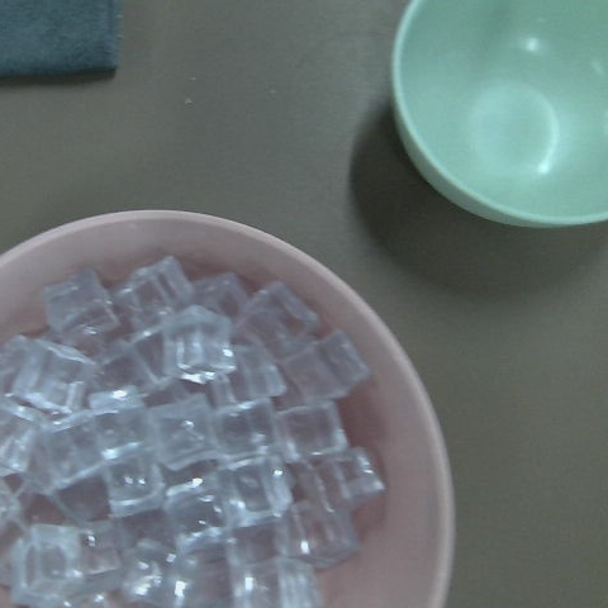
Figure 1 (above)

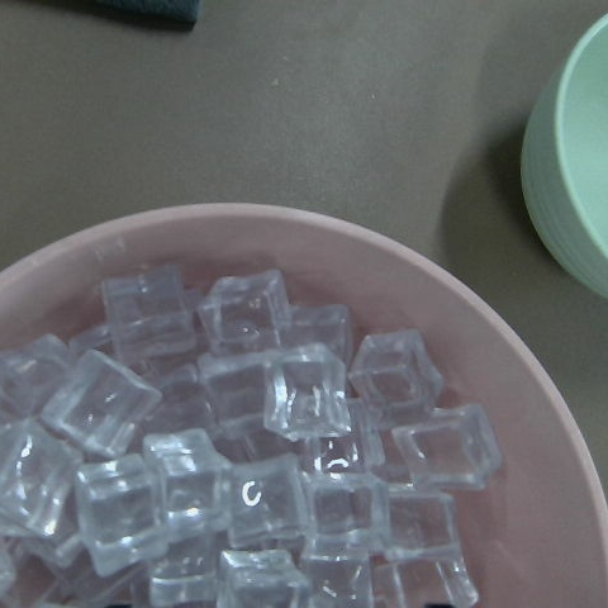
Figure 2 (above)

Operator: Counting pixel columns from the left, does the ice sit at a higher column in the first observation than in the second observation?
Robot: Yes
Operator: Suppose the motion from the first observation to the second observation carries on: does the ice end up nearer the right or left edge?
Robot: Left
